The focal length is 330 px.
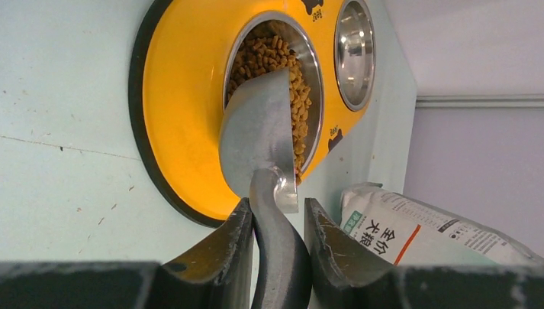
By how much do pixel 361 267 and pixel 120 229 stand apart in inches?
7.22

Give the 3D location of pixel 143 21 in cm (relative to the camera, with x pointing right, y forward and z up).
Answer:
(-8.1, 21.3, 8.4)

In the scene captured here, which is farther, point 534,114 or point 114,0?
point 534,114

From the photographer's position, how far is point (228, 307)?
2.70 inches

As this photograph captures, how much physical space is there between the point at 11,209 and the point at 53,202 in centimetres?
1.8

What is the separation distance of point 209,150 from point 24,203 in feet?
0.338

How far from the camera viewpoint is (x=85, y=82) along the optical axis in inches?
7.43

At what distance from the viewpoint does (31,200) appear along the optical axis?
172mm

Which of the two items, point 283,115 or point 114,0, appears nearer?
point 283,115

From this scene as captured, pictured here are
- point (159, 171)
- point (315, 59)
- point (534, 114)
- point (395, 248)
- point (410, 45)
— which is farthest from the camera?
point (534, 114)

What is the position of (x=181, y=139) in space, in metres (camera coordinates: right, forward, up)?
(-0.059, 0.221, 0.010)

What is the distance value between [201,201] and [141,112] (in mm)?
79

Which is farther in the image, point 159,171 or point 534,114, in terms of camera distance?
point 534,114

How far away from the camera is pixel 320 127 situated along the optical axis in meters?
0.324

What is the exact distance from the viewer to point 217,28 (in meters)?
0.218

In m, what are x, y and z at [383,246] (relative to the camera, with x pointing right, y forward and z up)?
(0.154, 0.442, -0.127)

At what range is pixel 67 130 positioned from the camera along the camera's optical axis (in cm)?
18.3

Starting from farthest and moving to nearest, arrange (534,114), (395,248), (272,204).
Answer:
(534,114) → (395,248) → (272,204)

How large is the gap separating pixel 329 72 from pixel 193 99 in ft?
0.571

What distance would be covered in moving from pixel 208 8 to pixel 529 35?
64.9 cm

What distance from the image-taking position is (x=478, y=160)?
32.48 inches

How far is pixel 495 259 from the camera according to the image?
350 millimetres

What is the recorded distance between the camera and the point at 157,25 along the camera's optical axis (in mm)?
218
